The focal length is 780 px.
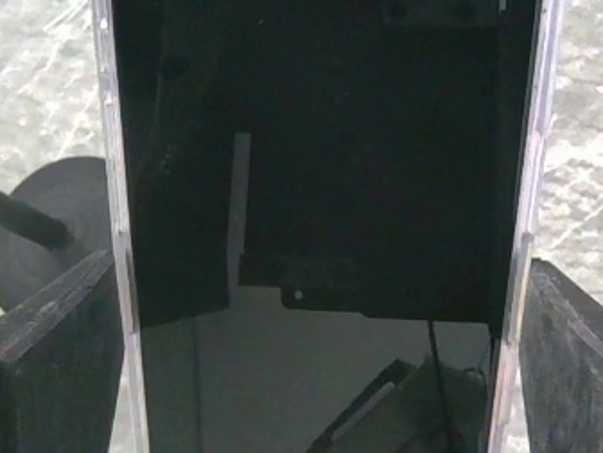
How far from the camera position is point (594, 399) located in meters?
0.097

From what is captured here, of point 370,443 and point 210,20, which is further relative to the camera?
point 370,443

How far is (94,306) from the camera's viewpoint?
0.125 metres

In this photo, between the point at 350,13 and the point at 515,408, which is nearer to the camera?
the point at 350,13

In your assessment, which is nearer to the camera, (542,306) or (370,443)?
(542,306)

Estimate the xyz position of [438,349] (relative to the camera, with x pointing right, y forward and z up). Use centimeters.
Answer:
(2.6, 14.4, -2.3)

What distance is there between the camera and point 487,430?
0.152 m

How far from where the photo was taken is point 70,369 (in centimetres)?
11.6

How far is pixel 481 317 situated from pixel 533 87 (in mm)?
43

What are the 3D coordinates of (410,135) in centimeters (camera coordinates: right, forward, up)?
(1.8, 12.9, 1.5)

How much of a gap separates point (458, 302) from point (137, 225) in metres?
0.059

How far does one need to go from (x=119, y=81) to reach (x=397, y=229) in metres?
0.054

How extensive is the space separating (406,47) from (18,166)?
0.445m

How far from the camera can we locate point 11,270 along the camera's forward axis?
47.5 centimetres

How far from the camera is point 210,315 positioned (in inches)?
5.78

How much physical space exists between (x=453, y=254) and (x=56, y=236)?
364 millimetres

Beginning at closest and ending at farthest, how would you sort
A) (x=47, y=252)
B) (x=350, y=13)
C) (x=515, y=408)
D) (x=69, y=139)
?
(x=350, y=13)
(x=515, y=408)
(x=47, y=252)
(x=69, y=139)

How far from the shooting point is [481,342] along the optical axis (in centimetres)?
14.3

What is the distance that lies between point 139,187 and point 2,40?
18.79 inches

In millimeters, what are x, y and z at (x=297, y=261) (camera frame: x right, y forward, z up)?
(-1, 141, -6)

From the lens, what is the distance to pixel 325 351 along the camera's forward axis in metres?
0.147

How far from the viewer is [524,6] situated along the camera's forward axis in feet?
0.387

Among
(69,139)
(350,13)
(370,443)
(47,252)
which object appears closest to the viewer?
(350,13)
